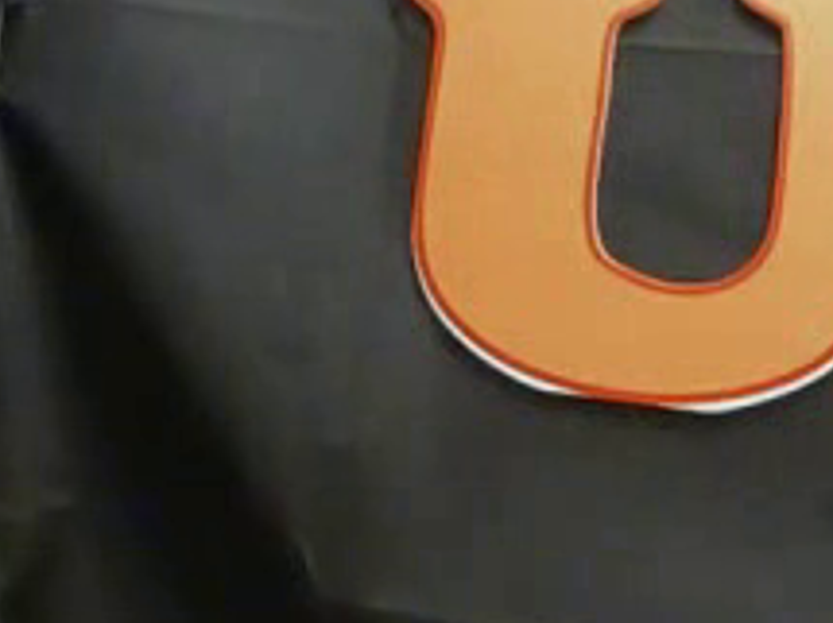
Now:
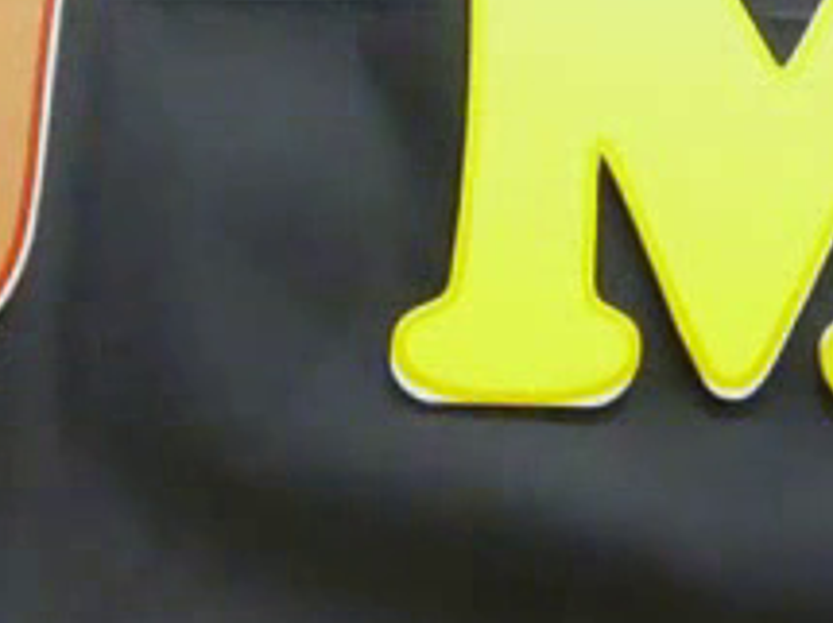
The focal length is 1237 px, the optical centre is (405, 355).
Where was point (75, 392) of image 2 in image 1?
out of view
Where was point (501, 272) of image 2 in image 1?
out of view
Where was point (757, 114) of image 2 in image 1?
out of view
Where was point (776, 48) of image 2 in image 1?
out of view
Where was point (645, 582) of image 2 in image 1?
out of view
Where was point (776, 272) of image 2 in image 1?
out of view
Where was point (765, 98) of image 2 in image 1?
out of view
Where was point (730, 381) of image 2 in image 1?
out of view
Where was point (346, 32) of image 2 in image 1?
out of view
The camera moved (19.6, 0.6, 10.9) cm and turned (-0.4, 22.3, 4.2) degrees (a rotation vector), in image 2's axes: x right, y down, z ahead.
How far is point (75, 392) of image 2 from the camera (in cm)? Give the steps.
Same point in image 1: out of view, so can't triangulate
Depth: about 63.8 cm
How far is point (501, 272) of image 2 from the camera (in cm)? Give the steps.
Same point in image 1: out of view, so can't triangulate
Depth: about 63.2 cm
